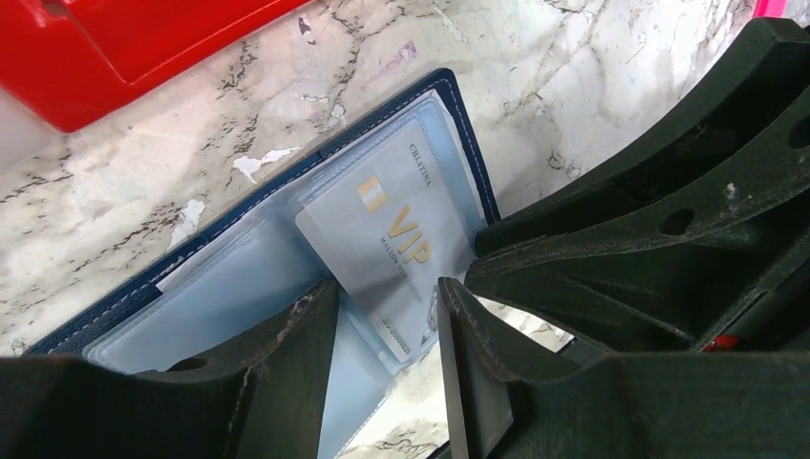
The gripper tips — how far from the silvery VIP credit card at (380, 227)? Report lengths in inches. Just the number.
0.9
